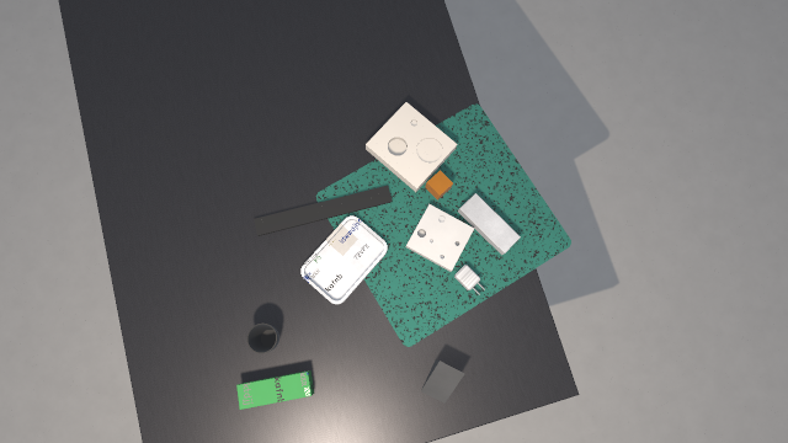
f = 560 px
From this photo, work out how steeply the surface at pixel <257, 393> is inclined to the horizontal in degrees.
0

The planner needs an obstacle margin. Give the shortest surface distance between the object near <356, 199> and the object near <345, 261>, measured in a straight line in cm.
0.9

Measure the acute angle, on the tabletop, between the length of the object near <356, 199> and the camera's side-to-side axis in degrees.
15

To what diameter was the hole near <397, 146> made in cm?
3.7

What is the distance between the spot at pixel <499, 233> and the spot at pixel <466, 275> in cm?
9.8

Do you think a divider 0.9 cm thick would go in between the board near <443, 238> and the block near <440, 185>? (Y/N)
Y

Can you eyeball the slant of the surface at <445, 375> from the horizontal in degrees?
47

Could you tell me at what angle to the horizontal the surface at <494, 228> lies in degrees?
0

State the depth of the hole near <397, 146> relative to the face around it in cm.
1.2

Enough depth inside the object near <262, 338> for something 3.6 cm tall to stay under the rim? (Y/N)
Y

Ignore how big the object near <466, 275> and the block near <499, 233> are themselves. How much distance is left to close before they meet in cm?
6.2

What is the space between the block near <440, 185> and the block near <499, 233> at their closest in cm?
4.0

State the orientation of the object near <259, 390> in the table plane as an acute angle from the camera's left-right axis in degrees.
10

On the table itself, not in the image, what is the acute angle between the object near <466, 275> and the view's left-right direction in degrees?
46

